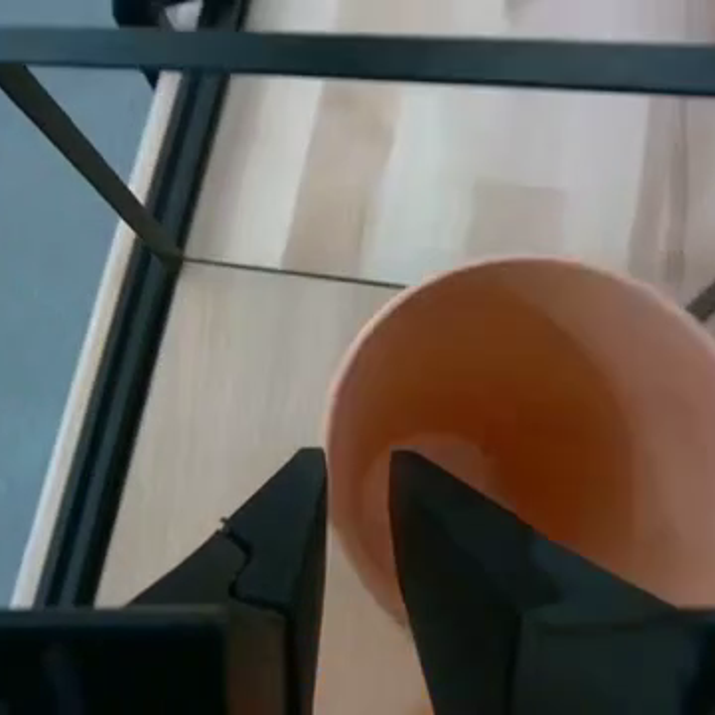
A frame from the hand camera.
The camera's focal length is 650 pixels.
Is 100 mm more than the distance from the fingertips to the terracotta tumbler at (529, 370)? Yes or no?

Yes.

